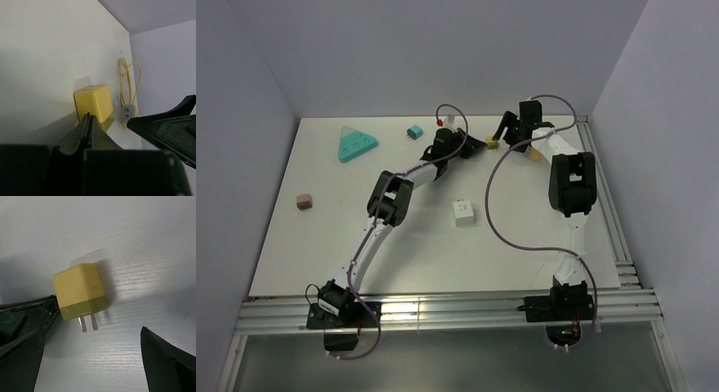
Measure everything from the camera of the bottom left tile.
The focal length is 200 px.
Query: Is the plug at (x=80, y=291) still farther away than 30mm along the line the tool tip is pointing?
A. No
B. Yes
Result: B.
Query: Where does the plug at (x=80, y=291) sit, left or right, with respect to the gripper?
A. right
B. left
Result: B.
